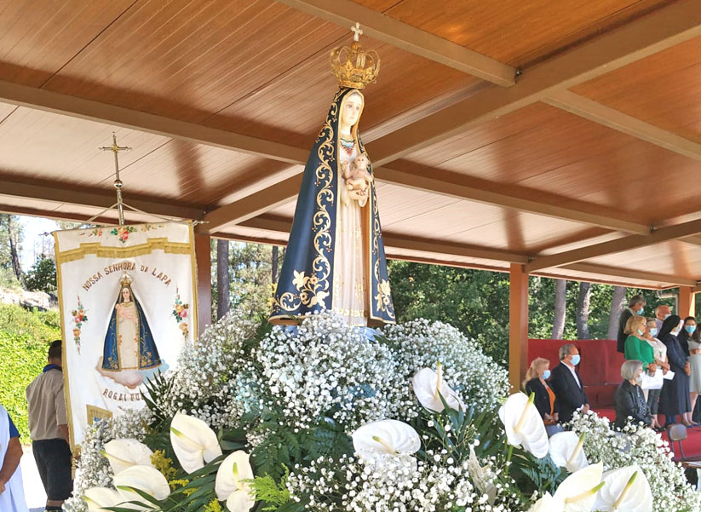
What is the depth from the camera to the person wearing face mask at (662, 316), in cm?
1009.4
